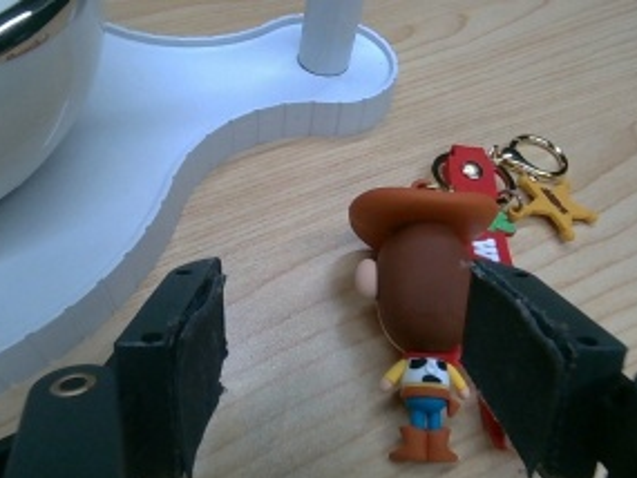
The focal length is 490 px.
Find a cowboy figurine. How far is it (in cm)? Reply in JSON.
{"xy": [419, 224], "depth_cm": 13.0}
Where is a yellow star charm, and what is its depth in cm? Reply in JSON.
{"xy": [550, 204], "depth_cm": 16.9}
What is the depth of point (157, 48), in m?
0.181
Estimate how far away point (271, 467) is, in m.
0.116
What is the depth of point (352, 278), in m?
0.149
